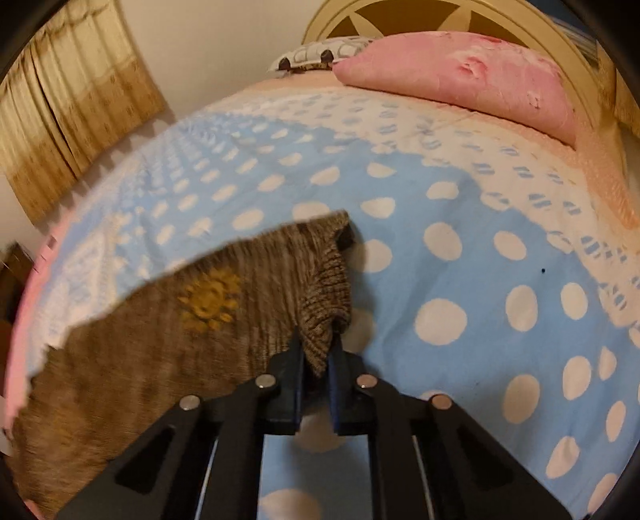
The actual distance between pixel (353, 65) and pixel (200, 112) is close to 74.1 centimetres.
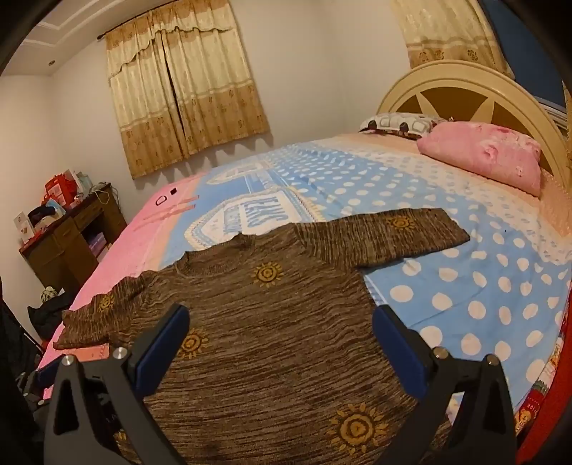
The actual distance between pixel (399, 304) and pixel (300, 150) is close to 109.1 centimetres.
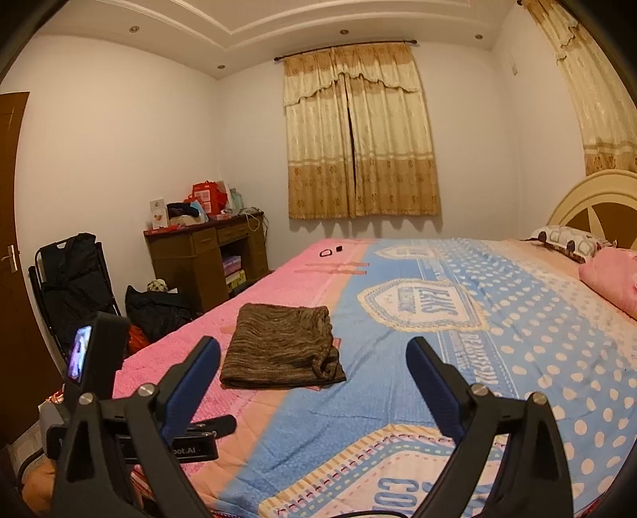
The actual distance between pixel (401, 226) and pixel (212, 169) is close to 213.4 centimetres.
